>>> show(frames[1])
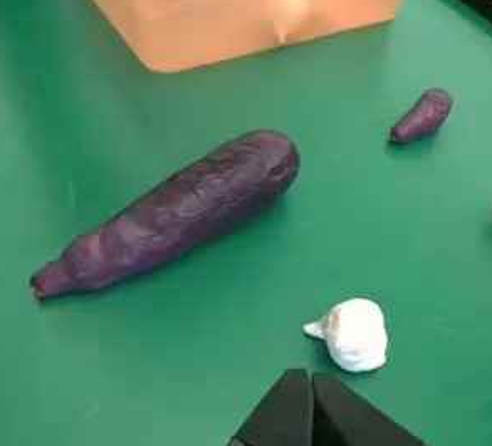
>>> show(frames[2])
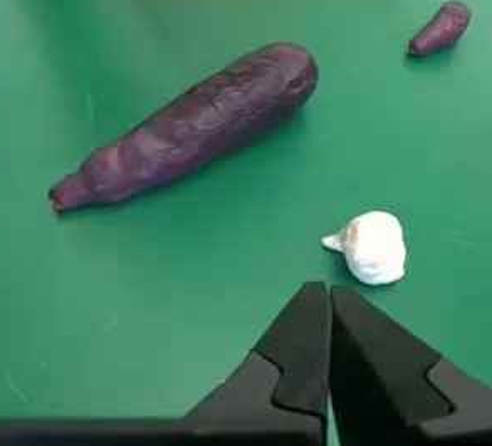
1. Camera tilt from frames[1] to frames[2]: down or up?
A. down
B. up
A. down
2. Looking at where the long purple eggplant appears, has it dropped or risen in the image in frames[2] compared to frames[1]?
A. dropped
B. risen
B. risen
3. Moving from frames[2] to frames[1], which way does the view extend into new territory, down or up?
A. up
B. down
A. up
